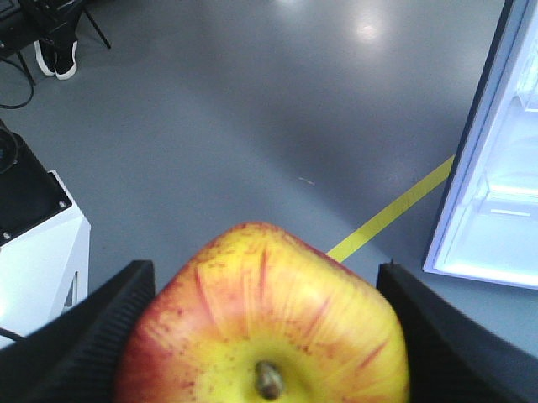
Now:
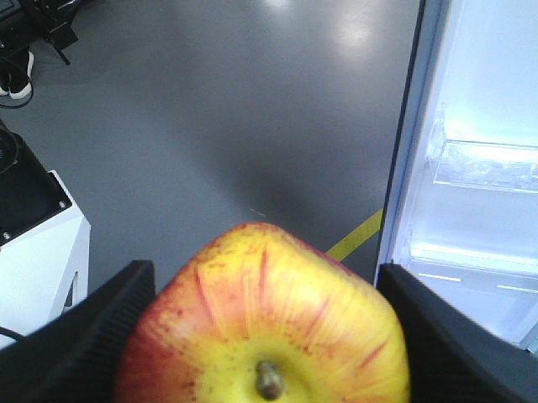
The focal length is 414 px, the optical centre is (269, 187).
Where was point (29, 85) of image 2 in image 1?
[74, 66]
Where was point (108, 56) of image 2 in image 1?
[146, 40]
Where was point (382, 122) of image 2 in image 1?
[420, 98]
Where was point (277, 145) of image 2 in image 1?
[320, 120]
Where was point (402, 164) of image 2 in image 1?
[487, 102]
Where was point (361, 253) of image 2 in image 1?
[410, 215]
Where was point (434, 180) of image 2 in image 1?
[525, 109]
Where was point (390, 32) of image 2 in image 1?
[420, 15]
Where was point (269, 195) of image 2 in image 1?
[316, 164]
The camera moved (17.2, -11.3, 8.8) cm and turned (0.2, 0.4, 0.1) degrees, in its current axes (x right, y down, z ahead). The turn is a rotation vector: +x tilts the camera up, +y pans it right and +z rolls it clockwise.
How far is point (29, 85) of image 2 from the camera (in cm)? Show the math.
Same point in image 1: (74, 66)
Lens distortion: small
Corrected for the turn = (74, 66) rotated by (-0.2, -0.4, -0.1) degrees = (70, 68)
Disparity in x = 70 - 29 = 41 px
Pixels from centre = 70 - 269 = -199 px
Depth = (focal length × move right - pixels from centre × move ahead) / disparity = (414 × 17.2 - (-199) × 8.8) / 41 = (7120.8 - (-1751.2)) / 41 = 8872 / 41 = 216.4 cm
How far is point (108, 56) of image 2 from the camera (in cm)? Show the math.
Same point in image 1: (146, 40)
Lens distortion: small
Corrected for the turn = (146, 40) rotated by (-0.2, -0.4, -0.1) degrees = (143, 42)
Disparity in x = 143 - 108 = 35 px
Pixels from centre = 143 - 269 = -126 px
Depth = (focal length × move right - pixels from centre × move ahead) / disparity = (414 × 17.2 - (-126) × 8.8) / 35 = (7120.8 - (-1108.8)) / 35 = 8229.6 / 35 = 235.1 cm
